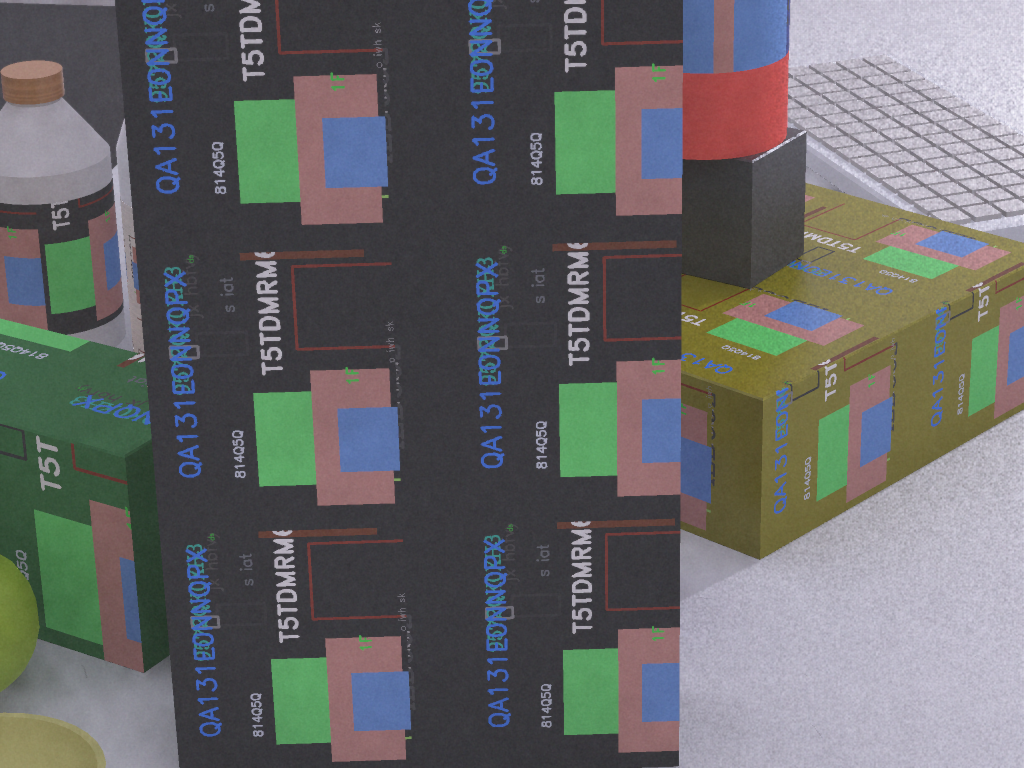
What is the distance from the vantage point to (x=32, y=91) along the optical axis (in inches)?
51.50

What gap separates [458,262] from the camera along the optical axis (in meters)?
0.909

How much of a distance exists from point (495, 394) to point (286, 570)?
101 mm

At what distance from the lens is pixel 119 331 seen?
136.6 centimetres

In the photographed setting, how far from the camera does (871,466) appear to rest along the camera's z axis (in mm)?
1185

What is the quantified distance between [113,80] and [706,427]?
116.98 inches

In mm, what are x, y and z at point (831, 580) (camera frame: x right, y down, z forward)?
(134, 82, 1123)

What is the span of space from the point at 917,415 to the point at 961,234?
0.116 metres

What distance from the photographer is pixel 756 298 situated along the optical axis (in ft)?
3.962

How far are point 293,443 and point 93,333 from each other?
43.7 centimetres

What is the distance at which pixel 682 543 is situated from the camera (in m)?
1.156

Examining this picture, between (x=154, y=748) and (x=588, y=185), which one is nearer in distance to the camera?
(x=588, y=185)

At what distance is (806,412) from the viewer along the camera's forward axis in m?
1.135

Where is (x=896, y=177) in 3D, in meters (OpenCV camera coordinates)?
(0.218, -0.117, 1.522)

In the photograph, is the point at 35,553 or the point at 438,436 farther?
the point at 35,553

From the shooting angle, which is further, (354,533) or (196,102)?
(354,533)

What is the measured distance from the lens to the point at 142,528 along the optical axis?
1.043 m
